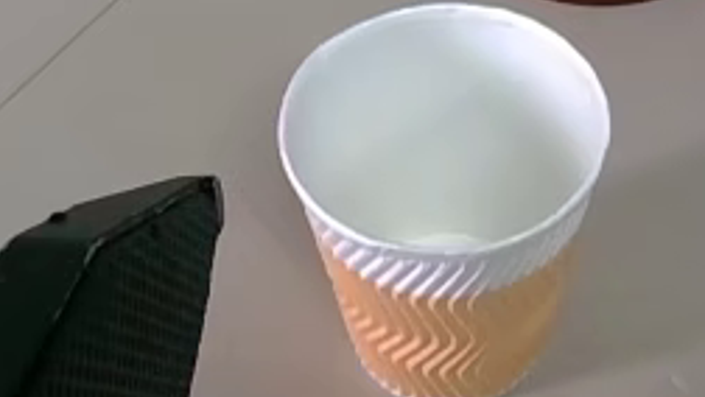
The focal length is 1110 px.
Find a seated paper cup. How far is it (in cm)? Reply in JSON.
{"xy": [446, 127], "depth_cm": 27.7}
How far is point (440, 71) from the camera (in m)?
0.269
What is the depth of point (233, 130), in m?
0.349
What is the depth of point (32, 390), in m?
0.065
